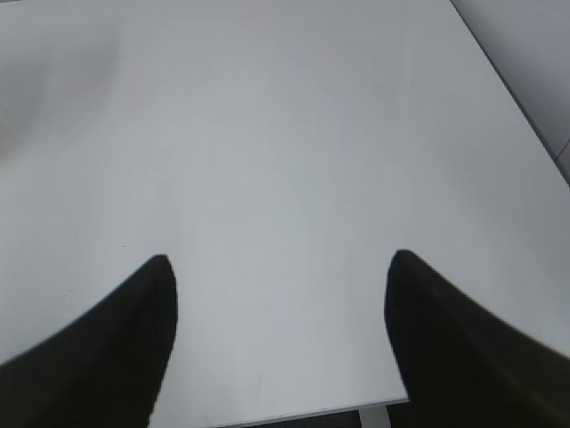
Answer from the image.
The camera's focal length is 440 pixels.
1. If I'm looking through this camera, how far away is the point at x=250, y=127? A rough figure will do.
About 44 centimetres.
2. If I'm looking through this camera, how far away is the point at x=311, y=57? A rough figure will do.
About 50 centimetres.
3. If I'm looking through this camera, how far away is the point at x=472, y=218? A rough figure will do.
About 37 centimetres.
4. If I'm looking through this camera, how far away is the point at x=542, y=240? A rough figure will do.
About 35 centimetres.
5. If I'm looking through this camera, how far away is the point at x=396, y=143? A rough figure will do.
About 42 centimetres.
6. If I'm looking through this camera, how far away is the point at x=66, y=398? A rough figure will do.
About 6 centimetres.
